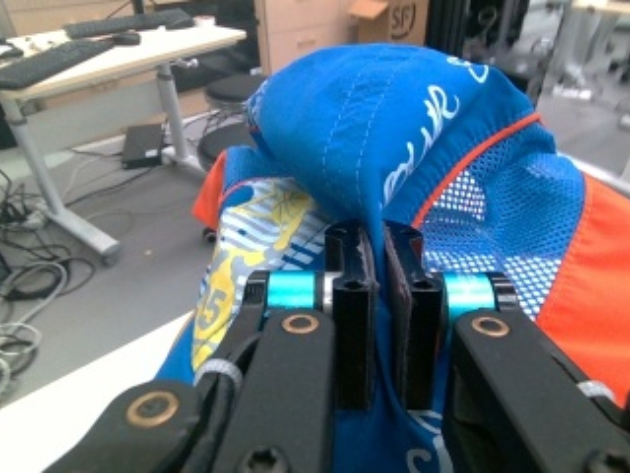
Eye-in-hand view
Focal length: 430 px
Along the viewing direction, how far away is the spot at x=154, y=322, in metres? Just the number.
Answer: 1.288
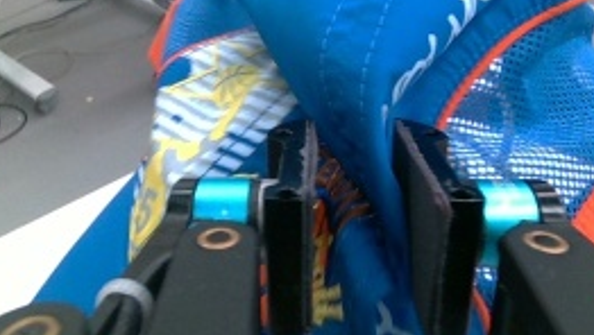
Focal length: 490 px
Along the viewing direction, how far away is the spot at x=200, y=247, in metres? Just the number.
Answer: 0.069
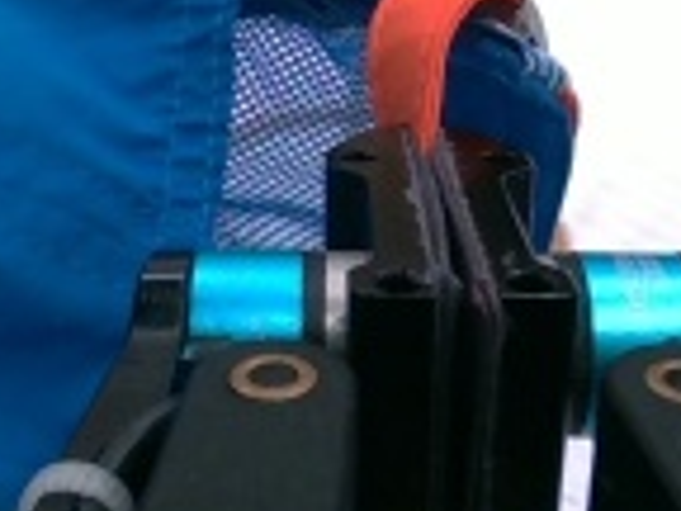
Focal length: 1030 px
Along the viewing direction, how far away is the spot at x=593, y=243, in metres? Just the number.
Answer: 0.388
